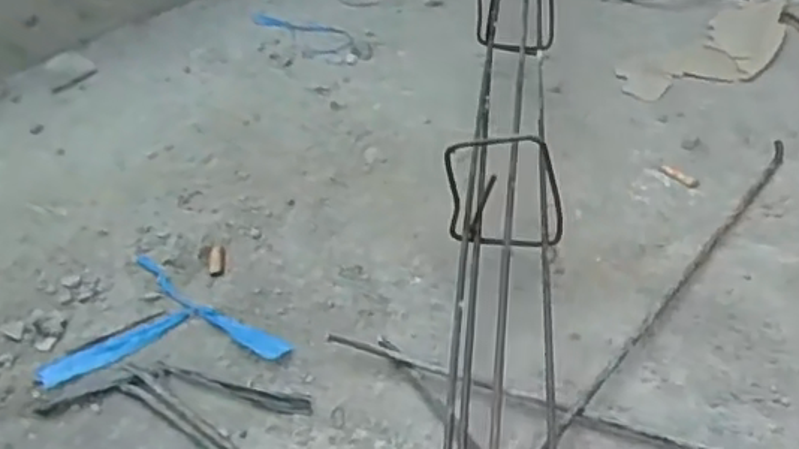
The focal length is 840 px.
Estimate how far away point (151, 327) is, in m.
0.628
